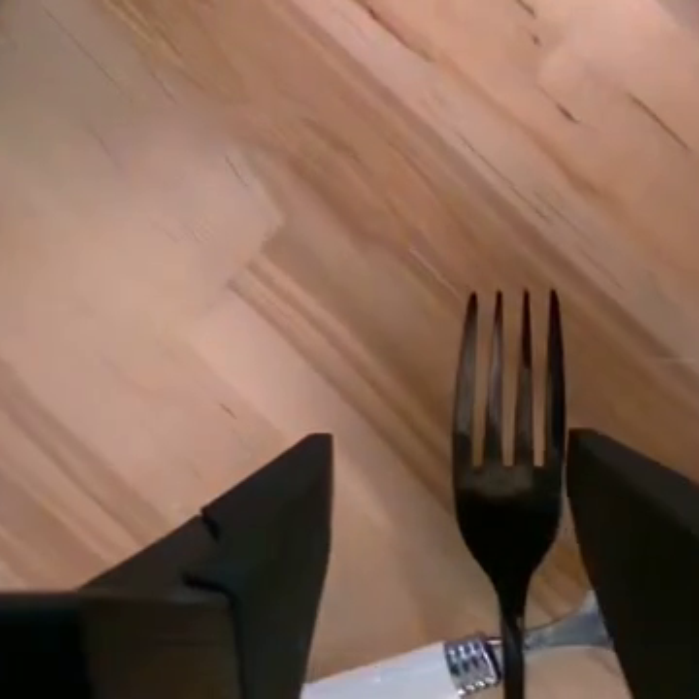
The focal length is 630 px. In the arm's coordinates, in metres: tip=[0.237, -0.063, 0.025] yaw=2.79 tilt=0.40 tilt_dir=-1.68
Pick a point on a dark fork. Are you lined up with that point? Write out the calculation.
Dark fork: at (507, 494)
Spot straight below the gripper: (453, 440)
Gap right in the picture ~ 0.011 m
Gap up in the picture ~ -0.009 m
Picture right, in the arm's axes = (cos(yaw), sin(yaw)) = (cos(2.79), sin(2.79)) = (-0.939, 0.344)
Picture up, in the arm's axes = (-sin(yaw), cos(yaw)) = (-0.344, -0.939)
Move = gap right * picture right + gap up * picture up = 0.011 * (-0.939, 0.344) + (-0.009) * (-0.344, -0.939) = (-0.007, 0.012) m
Target = tip + move = (0.237, -0.063) + (-0.007, 0.012) = (0.230, -0.051) m
Length of the move = sqrt((-0.007)**2 + 0.012**2) = 0.014 m
Lined up (within 0.02 m)? 0.014 < 0.02, so yes
